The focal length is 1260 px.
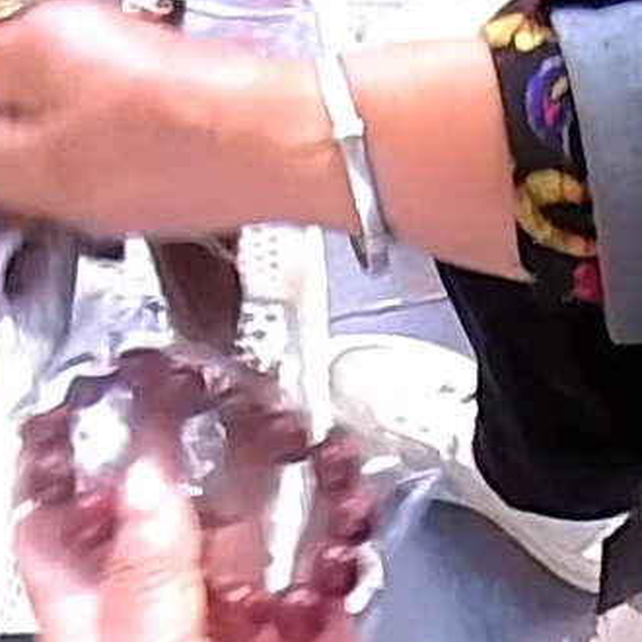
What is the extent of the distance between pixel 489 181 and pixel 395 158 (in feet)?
0.083

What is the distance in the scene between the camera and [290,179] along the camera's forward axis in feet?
1.077

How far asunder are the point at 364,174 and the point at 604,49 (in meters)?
0.071

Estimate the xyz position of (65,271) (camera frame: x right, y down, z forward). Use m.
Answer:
(-0.070, -0.014, 0.345)

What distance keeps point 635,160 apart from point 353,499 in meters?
0.115

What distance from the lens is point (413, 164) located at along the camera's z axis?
32.6 centimetres

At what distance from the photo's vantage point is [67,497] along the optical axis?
1.082 ft

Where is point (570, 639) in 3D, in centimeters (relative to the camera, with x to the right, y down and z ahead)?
(15.1, 19.0, 79.0)

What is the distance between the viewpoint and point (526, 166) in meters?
0.326

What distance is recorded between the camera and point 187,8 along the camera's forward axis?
101.8 centimetres

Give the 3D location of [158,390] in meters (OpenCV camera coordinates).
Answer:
(-0.045, 0.019, 0.349)

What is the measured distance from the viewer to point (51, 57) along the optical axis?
0.327 m

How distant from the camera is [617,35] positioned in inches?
12.91

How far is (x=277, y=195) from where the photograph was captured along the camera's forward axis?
1.089ft

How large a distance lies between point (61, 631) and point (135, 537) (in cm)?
3.3

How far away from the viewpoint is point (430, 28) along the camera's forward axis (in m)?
1.014
